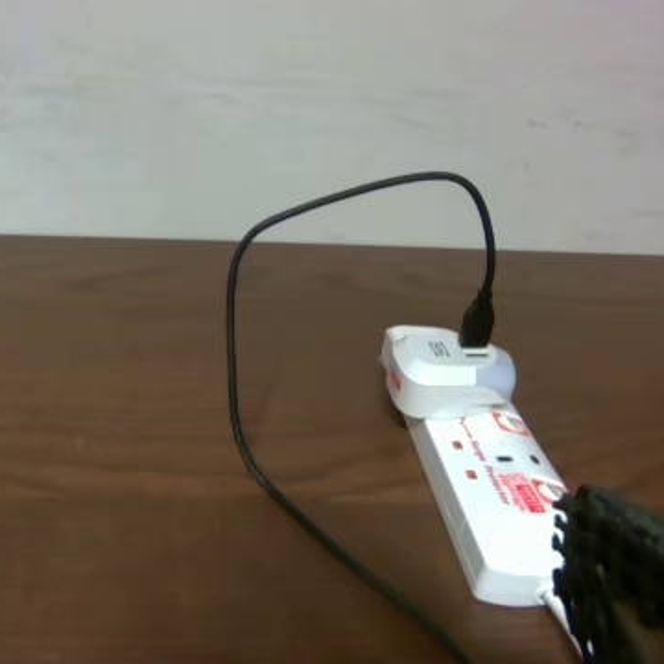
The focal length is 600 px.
the white adapter at (497, 482) how wide
Measure in meters.
0.062
Looking at this photo, what's the depth of the white adapter at (497, 482) (meters)?
0.295
Tell me how long the white adapter at (497, 482) is, end to end. Measure in meters.
0.159
